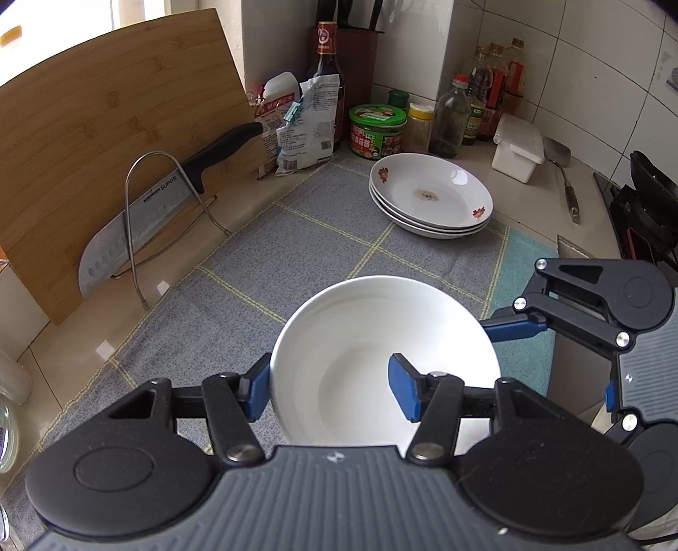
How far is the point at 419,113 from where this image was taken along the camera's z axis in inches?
19.77

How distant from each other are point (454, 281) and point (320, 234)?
17.7 cm

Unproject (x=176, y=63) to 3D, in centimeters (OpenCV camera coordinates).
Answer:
(-18.7, -26.0, 26.7)

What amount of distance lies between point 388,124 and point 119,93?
40.8 cm

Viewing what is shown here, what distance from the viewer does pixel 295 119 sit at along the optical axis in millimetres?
436

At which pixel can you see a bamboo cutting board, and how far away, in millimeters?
(106, 126), 228 millimeters

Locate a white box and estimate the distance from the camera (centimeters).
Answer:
[516,148], 49.6 centimeters

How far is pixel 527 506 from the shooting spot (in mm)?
37

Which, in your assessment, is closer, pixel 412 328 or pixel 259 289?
pixel 412 328

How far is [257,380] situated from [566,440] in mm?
102

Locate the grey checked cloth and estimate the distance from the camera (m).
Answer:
(296, 237), 0.395 m

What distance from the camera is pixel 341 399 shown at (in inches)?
6.20

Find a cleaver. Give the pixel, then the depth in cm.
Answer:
[140, 221], 28.3 cm

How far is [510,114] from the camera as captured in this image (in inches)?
25.11

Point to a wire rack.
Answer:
(130, 242)

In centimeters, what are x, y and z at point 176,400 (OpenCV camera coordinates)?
(-5.2, 3.8, 8.9)

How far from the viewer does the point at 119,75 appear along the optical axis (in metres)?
0.218

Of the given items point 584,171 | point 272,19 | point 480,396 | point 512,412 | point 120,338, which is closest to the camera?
point 512,412

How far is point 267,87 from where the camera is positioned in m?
0.436

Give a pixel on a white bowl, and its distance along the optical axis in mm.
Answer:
(381, 334), 170 mm

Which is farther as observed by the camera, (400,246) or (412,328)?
(400,246)

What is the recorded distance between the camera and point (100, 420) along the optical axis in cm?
6.1

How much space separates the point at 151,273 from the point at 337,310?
0.294 meters
